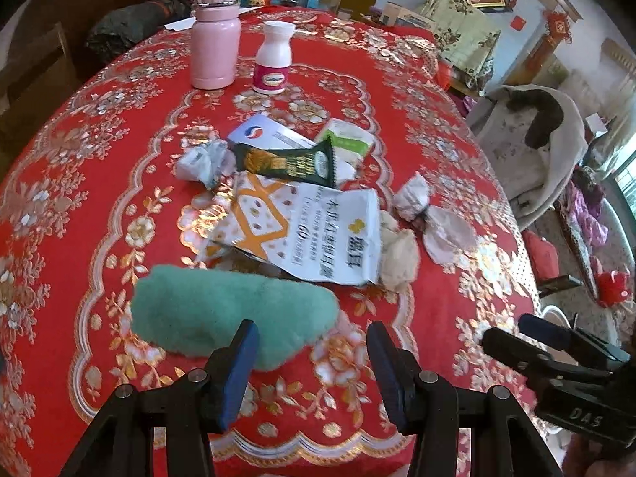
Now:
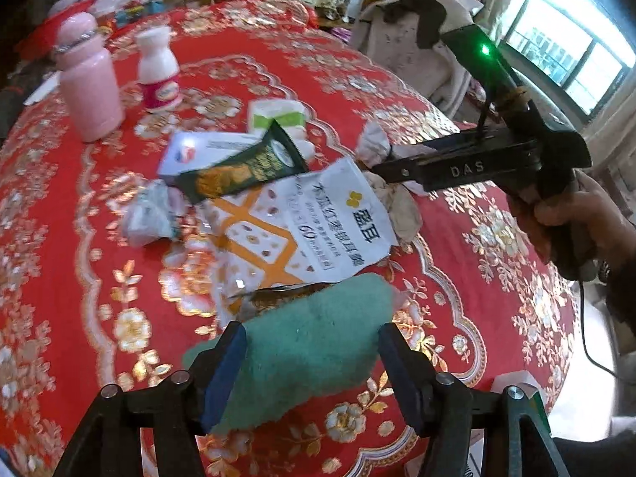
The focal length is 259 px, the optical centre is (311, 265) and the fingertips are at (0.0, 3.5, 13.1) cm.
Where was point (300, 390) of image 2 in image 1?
[209, 340]
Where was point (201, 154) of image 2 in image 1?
[265, 138]
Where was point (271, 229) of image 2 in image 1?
[275, 215]
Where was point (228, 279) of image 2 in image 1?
[217, 228]
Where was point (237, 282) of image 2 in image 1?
[222, 233]
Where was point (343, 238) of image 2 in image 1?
[328, 251]
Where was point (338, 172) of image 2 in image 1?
[357, 199]
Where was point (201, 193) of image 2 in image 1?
[246, 165]
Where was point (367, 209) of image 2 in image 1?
[363, 239]
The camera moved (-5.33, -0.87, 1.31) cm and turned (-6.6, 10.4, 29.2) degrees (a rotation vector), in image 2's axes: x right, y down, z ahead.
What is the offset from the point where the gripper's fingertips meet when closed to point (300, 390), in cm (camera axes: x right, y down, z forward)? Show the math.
Same point in image 1: (209, 340)
Lens distortion: small
Without the rotation = (209, 340) rotated by (6.6, -10.4, -29.2) degrees = (203, 367)
Disparity in x = 203 - 300 = -97 px
Pixels from centre = 203 - 311 = -108 px
Depth = (focal length * move right - pixels from centre * move ahead) / disparity = (259 * (-5.33) - (-108) * 1.31) / (-97) = (-1380.47 - (-141.48)) / (-97) = -1238.99 / (-97) = 12.8 cm
Right of the camera: about -0.6 cm
Down from the camera: about 6.7 cm
From the fingertips = (right, down, depth) - fingertips = (-0.6, 6.7, 12.8) - (0.0, 3.5, 13.1) = (-0.6, 3.2, -0.3) cm
Between the fingers? no
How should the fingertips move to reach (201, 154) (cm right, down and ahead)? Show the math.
Same point in image 1: (265, 138)
Lens distortion: significant, but it mostly cancels in the depth
Without the rotation = (265, 138) rotated by (6.6, -10.4, -29.2) degrees = (138, 146)
Disparity in x = 138 - 201 = -63 px
Pixels from centre = 138 - 311 = -173 px
Depth = (focal length * move right - pixels from centre * move ahead) / disparity = (259 * (-5.33) - (-173) * 1.31) / (-63) = (-1380.47 - (-226.63)) / (-63) = -1153.84 / (-63) = 18.3 cm
Right of the camera: about -8.9 cm
Down from the camera: about -9.1 cm
From the fingertips = (right, down, depth) - fingertips = (-8.9, -9.1, 18.3) - (0.0, 3.5, 13.1) = (-8.9, -12.6, 5.2) cm
Between the fingers? no
